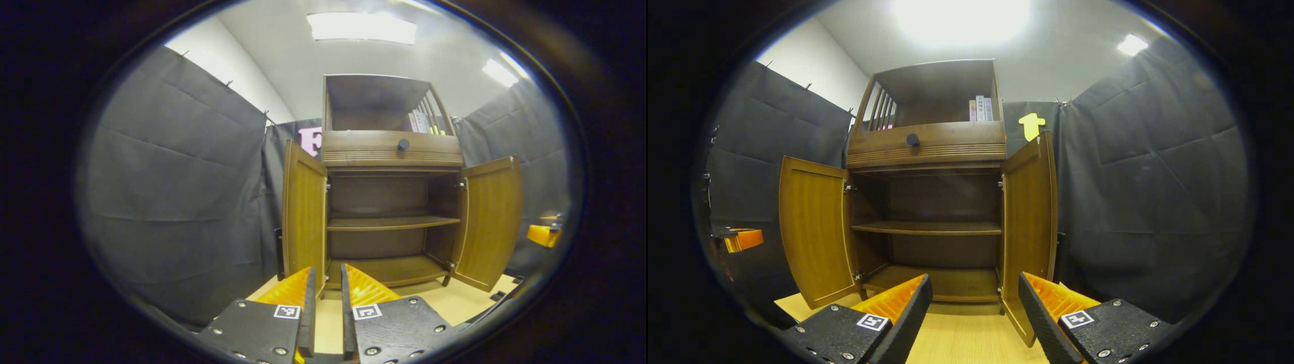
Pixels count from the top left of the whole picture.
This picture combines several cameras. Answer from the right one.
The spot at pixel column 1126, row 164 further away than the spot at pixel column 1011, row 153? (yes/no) No.
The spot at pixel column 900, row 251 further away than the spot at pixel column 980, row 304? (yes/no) Yes.
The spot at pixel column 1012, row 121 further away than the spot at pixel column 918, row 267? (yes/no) Yes.
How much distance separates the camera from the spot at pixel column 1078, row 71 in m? Estimated at 1.279 m.
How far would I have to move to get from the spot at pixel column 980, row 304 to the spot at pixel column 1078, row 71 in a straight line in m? ~2.229 m
